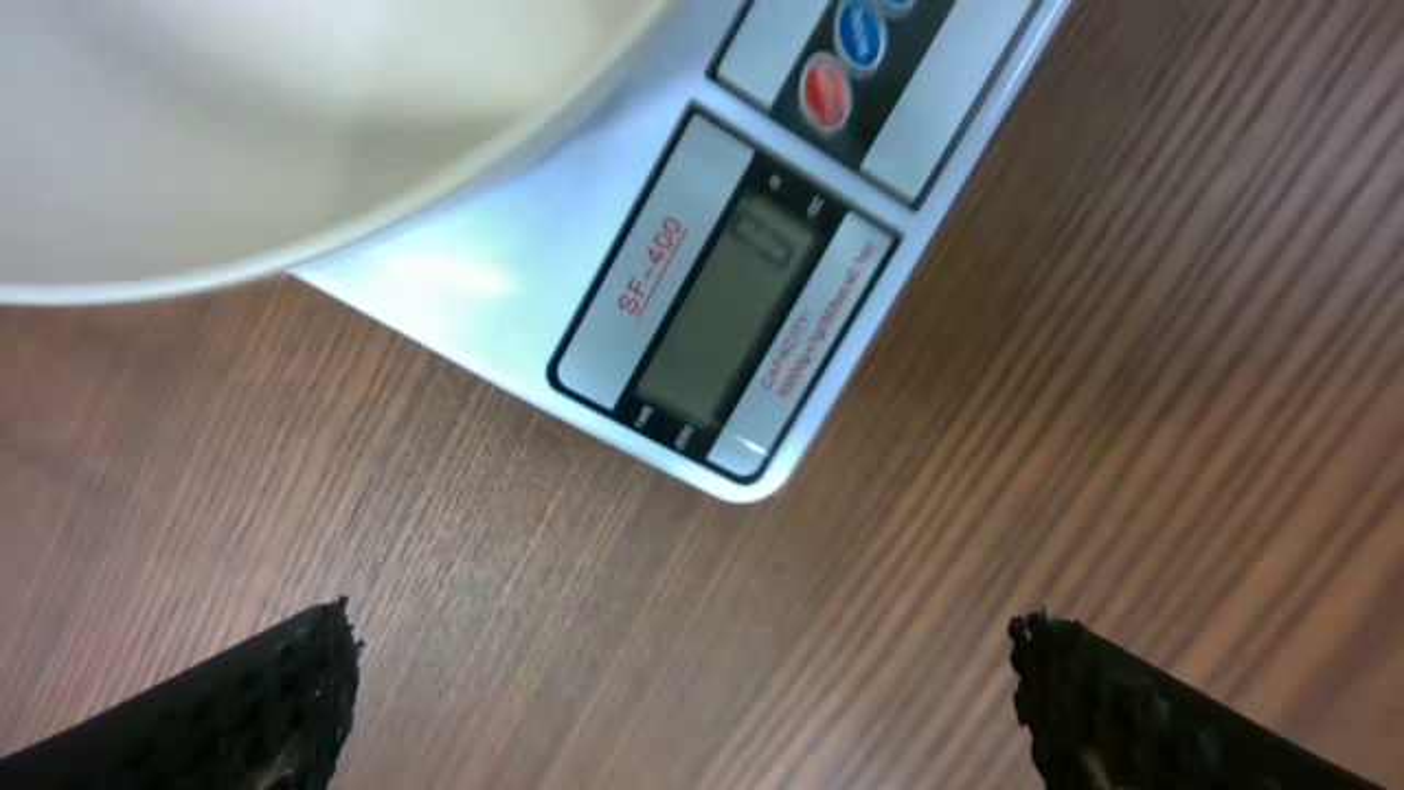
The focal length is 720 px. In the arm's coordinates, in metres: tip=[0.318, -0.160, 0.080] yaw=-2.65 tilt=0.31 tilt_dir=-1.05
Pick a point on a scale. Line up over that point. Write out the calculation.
Scale: pixel (661, 281)
Where the gripper would land: (704, 496)
Gap right in the image ≈ -0.009 m
Gap up in the image ≈ 0.049 m
Image right, in the arm's axes = (cos(yaw), sin(yaw)) = (cos(-2.65), sin(-2.65)) = (-0.882, -0.472)
Image up, in the arm's axes = (-sin(yaw), cos(yaw)) = (0.472, -0.882)
Move = gap right · image right + gap up · image up = -0.009 · (-0.882, -0.472) + 0.049 · (0.472, -0.882) = (0.031, -0.039) m
Goal = tip + move = (0.318, -0.160) + (0.031, -0.039) = (0.349, -0.199) m
Length of the move = √(0.031² + (-0.039)²) = 0.050 m
Lined up before the move (within 0.02 m)? 0.050 ≥ 0.02, so no
